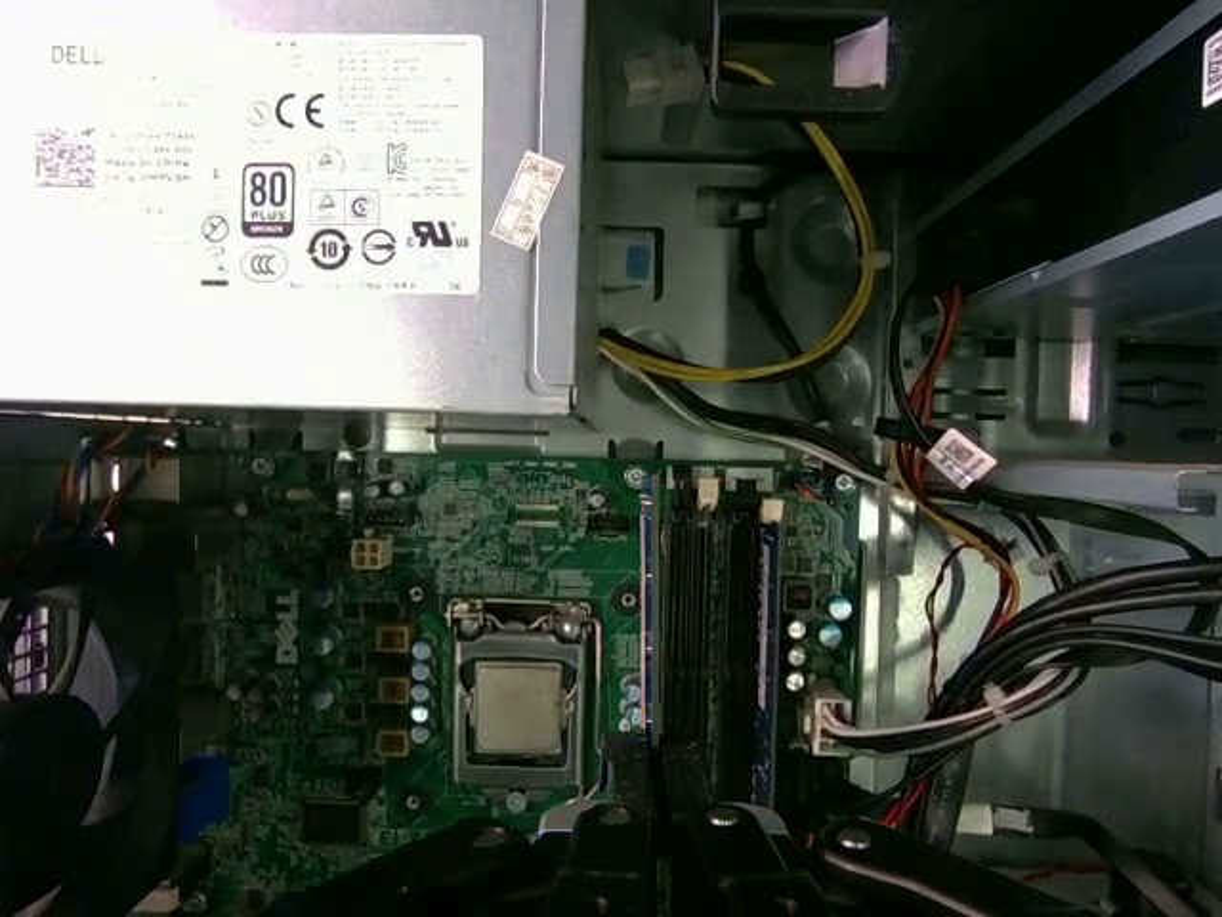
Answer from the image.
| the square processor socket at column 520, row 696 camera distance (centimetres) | 26.1 |
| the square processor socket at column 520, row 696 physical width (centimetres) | 3.1 |
